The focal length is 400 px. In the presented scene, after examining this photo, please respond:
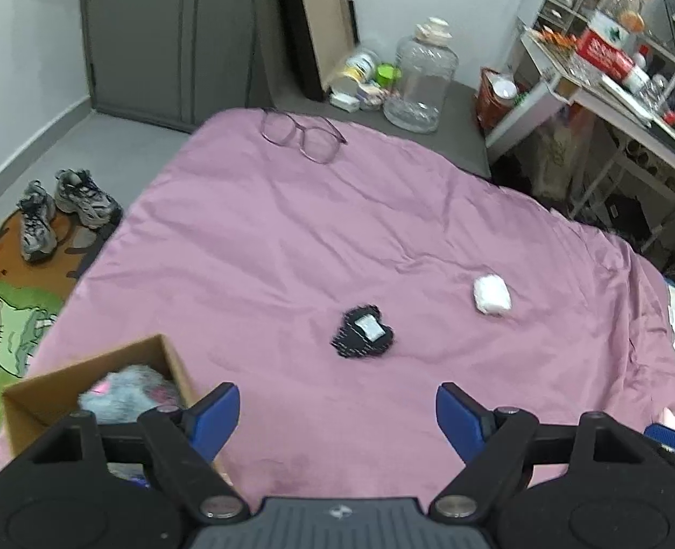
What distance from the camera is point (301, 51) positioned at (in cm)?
69.5

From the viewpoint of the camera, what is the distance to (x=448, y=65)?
0.66 m

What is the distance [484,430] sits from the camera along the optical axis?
97 mm

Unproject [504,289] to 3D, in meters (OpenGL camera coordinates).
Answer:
(0.205, -0.016, -0.465)

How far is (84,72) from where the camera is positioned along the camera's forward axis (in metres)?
1.19

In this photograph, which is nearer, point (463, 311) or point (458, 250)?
point (463, 311)

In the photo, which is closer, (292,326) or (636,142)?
(292,326)

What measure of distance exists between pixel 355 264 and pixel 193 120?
3.694 feet

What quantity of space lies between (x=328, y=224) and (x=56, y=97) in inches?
52.32

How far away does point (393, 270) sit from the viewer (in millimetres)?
480

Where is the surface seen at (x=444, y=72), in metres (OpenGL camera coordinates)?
(0.201, 0.384, -0.672)

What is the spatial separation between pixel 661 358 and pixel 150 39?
1599 millimetres

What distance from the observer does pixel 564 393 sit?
411 mm

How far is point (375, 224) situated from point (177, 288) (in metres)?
0.26

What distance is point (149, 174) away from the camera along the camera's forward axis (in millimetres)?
1177

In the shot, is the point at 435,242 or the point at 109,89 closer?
the point at 435,242

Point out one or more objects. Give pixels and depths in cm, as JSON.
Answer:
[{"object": "pink bedspread", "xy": [262, 236], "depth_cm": 47.4}, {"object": "black pouch", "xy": [362, 340], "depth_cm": 40.8}, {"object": "cardboard box", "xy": [90, 393], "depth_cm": 24.4}]

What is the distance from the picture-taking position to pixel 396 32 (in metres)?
0.93
